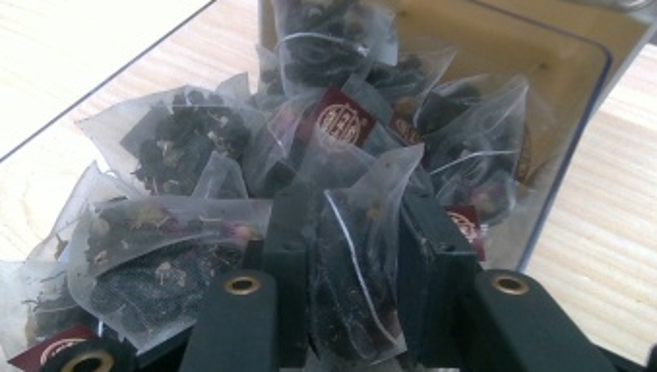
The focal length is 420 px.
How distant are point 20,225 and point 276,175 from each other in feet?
0.38

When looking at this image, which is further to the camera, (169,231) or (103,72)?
(103,72)

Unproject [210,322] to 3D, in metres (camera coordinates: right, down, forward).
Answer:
(-0.017, 0.020, 0.060)

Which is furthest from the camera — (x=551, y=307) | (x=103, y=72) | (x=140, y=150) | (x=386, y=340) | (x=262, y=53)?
(x=103, y=72)

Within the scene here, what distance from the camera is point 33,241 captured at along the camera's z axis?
161 mm

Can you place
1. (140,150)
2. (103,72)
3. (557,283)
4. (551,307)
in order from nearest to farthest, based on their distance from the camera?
(551,307)
(140,150)
(557,283)
(103,72)

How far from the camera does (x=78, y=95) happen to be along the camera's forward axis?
8.63 inches

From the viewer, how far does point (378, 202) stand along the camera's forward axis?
0.09m

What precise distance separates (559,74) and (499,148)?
0.090 ft

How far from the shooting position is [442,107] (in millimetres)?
150

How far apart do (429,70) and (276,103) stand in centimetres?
5.9

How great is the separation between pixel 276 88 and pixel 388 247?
0.07 m

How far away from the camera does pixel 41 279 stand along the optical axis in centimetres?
10.4

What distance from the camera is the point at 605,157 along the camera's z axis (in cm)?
23.5

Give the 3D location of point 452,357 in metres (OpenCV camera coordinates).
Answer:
(0.023, 0.032, 0.079)

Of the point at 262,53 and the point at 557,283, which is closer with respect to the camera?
the point at 262,53

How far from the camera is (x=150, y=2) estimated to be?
28.9cm

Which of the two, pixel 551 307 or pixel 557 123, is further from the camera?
pixel 557 123

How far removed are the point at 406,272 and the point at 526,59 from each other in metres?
0.09

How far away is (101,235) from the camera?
0.10 metres

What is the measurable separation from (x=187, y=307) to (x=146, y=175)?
0.156 ft

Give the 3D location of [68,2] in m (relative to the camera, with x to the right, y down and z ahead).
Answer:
(-0.177, -0.125, 0.278)

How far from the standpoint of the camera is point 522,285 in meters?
0.07
